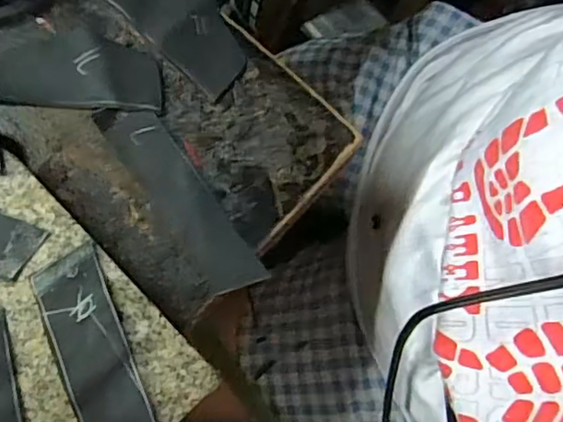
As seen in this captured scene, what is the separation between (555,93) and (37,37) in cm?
26.3

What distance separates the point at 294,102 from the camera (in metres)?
0.329

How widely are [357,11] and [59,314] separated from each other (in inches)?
27.29

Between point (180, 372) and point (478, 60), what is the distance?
31.5 centimetres

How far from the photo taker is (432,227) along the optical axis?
396 millimetres

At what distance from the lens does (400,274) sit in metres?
0.408

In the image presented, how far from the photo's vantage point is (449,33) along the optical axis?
51.3 centimetres

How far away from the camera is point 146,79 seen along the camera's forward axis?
31.7 centimetres

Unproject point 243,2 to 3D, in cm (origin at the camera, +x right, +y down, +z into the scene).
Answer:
(-5.9, -31.8, 90.8)

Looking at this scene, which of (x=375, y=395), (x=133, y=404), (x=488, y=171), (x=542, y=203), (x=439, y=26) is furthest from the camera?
(x=439, y=26)

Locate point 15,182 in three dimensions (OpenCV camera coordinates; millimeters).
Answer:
(-130, -14, 275)

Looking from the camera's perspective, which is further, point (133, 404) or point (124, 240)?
point (124, 240)

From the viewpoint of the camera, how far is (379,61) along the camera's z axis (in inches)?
20.56

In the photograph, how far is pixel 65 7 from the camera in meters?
0.321

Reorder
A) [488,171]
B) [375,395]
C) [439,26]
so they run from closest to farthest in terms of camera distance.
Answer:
[488,171], [375,395], [439,26]

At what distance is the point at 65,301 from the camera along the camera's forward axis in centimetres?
26.3

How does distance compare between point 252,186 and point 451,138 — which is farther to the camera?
point 451,138

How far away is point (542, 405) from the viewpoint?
29.9cm

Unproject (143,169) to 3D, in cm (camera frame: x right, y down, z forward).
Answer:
(-7.2, -2.2, 30.5)

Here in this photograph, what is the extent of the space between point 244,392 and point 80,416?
25.3cm

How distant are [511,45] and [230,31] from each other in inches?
8.35

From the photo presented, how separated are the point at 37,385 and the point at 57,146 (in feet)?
0.402
